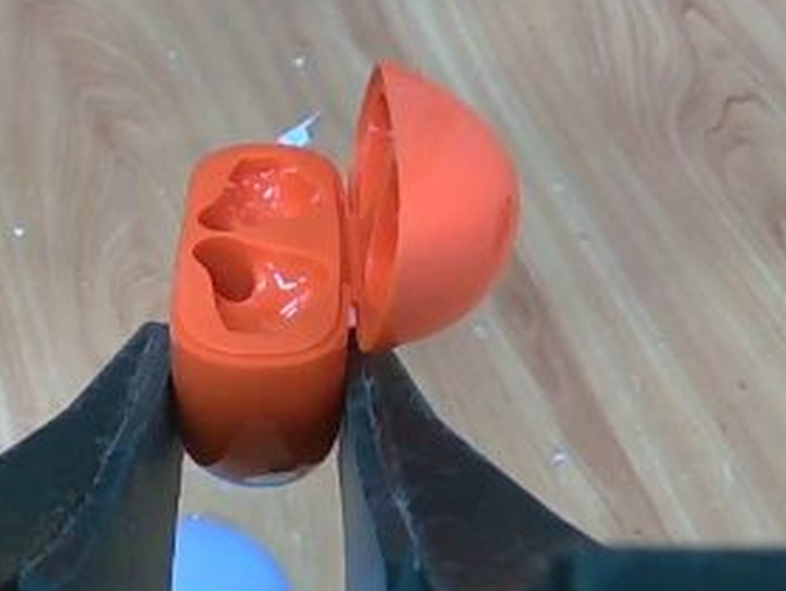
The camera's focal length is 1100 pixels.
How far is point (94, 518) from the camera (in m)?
0.085
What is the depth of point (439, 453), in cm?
10.0
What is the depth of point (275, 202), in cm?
14.4
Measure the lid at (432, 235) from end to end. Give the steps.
Actual size ≈ 3.0 cm
Edges: (432, 83), (432, 332)
Size in pixels = 332 − 83 = 249 px
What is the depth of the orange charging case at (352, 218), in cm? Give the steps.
Actual size ≈ 4.7 cm
Edges: (176, 398), (463, 106)
Size in pixels = √((463 − 176)² + (398 − 106)²) = 409 px
Depth = focal length × actual size / size in pixels = 1100 × 4.7 / 409 = 12.6 cm
